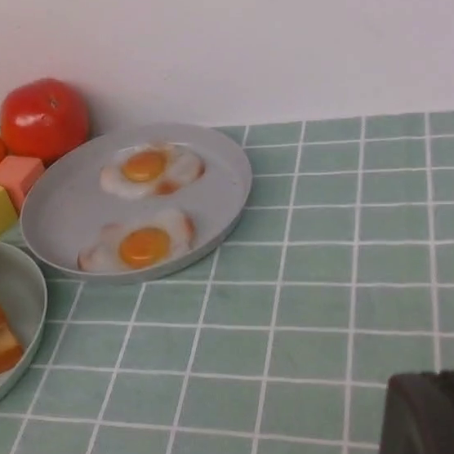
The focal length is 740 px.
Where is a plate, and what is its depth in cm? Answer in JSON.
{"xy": [68, 206], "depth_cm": 61.0}
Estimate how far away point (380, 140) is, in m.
0.58
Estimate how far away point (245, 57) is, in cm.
60.5
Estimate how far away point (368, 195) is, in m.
0.54
